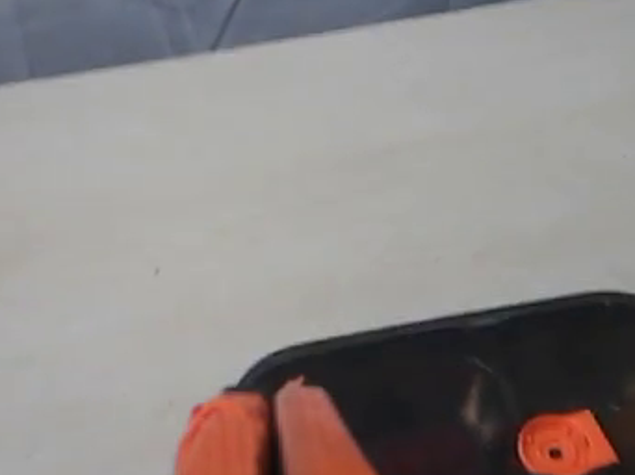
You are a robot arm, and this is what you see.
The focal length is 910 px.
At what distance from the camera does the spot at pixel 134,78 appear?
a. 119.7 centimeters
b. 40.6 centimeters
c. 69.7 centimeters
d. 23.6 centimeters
c
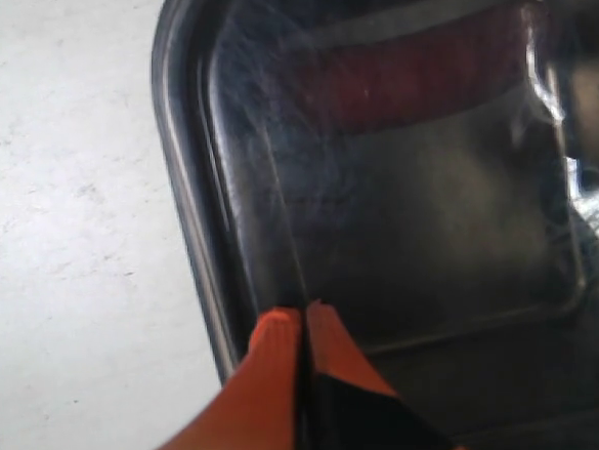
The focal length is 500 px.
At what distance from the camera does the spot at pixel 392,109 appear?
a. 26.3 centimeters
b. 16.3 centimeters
b
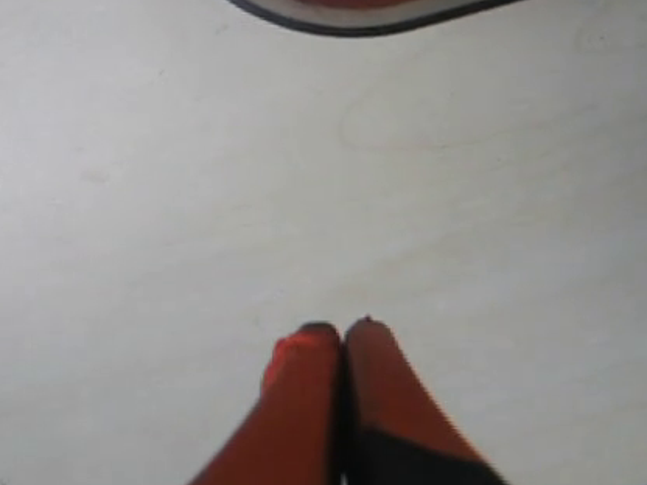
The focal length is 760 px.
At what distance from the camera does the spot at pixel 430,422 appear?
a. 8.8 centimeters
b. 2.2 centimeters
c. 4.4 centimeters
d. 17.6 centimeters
a
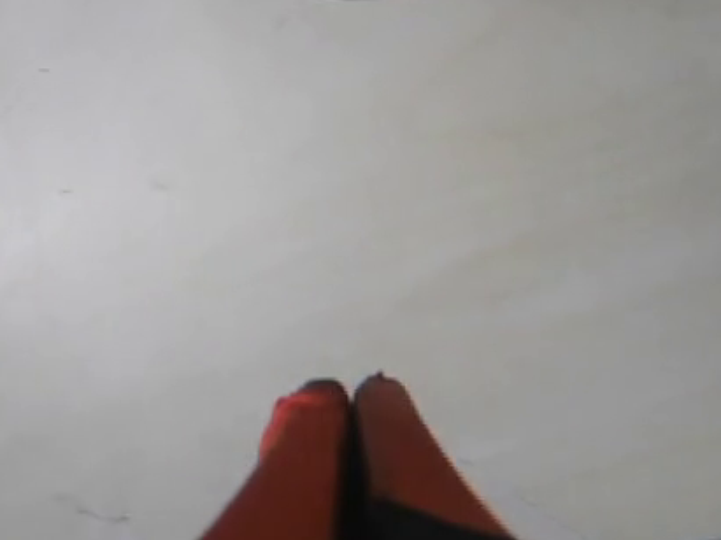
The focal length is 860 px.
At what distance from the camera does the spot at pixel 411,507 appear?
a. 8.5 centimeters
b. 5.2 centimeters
a
